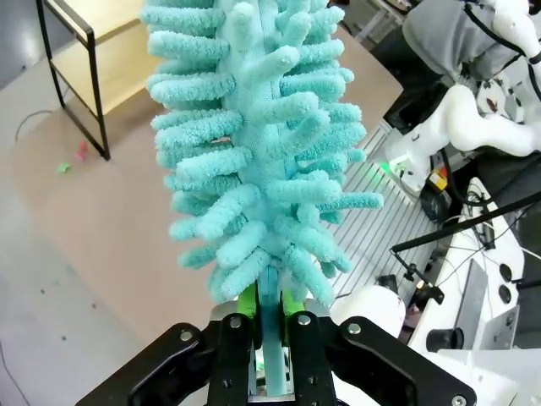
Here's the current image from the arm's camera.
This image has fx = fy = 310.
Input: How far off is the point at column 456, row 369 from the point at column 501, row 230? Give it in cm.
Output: approx 87.9 cm
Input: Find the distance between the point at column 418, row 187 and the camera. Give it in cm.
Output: Maybe 110.7 cm.
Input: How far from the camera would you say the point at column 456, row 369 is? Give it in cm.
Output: Looks like 59.9 cm.
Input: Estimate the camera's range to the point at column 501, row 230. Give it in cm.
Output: 115.2 cm from the camera.
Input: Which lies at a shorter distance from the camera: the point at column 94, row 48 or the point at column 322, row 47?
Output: The point at column 322, row 47 is nearer.
